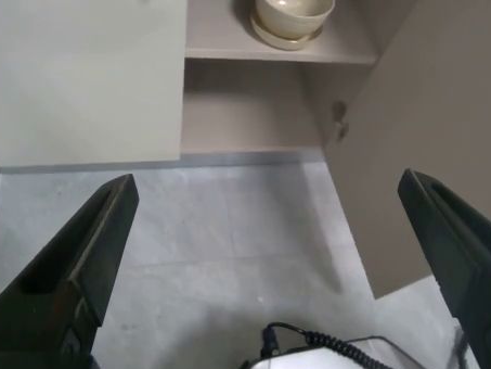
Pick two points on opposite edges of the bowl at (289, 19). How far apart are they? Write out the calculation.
Actual span: about 11.0 cm
Opposite edges: (261, 19), (324, 19)
Apparent span = 324 - 261 = 63 px
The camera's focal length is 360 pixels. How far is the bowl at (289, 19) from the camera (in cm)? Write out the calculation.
Distance from the camera = focal length * actual span / apparent span = 360 * 11.0 / 63 = 62.9 cm
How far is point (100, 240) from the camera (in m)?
0.101
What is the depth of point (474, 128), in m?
0.531
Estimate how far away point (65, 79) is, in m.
0.575
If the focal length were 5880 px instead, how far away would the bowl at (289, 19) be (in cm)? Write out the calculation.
Distance from the camera = focal length * actual span / apparent span = 5880 * 11.0 / 63 = 1026.7 cm
